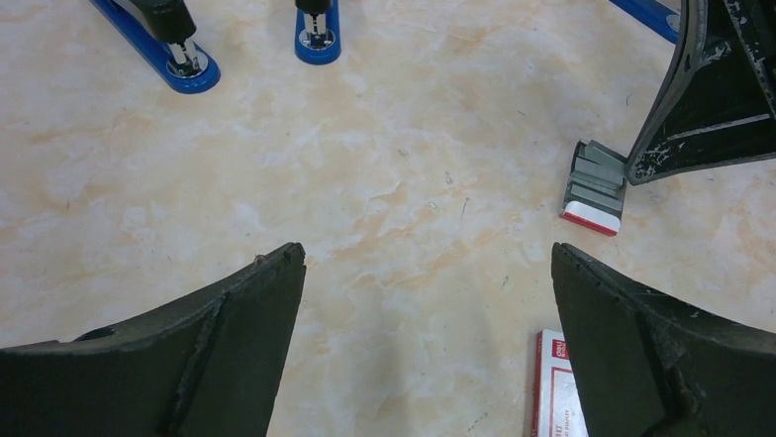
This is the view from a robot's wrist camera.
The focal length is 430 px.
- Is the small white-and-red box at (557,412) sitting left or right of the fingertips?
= right
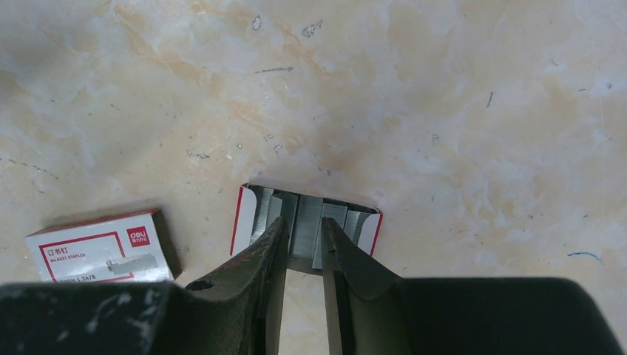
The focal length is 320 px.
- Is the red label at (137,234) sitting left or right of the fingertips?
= left
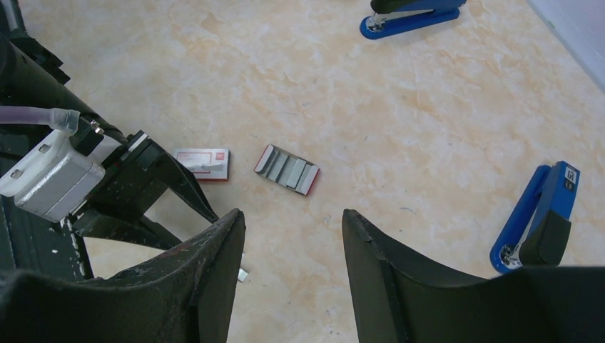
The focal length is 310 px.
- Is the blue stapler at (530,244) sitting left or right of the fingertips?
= right
